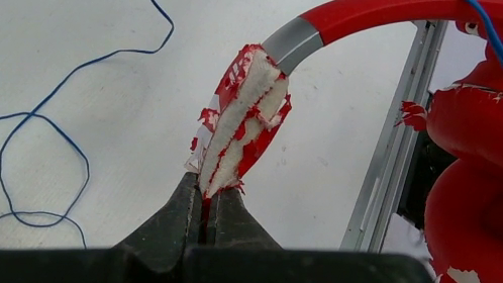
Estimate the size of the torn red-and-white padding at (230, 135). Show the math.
Actual span ≈ 4.3 cm
Edges: (200, 187), (273, 64)
Span in pixels = √((273 − 200)² + (187 − 64)²) = 143 px
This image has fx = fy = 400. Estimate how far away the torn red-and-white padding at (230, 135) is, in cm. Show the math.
Depth = focal length × actual span ÷ span in pixels = 400 × 4.3 ÷ 143 = 12.0 cm
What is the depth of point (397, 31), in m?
0.60
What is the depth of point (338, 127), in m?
0.49
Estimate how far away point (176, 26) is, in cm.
44.6
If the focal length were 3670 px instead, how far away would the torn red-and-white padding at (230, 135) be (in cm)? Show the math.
Depth = focal length × actual span ÷ span in pixels = 3670 × 4.3 ÷ 143 = 110.4 cm
